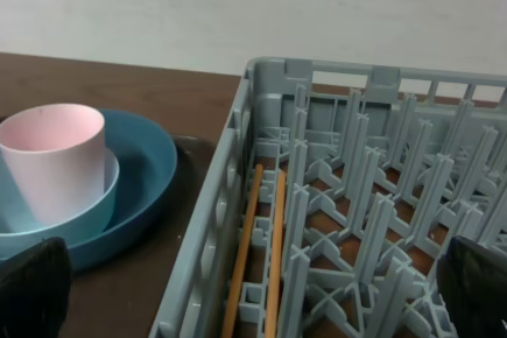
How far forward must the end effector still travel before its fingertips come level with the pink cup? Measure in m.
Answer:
approx. 0.210 m
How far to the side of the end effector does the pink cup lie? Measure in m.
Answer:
left: 0.168 m
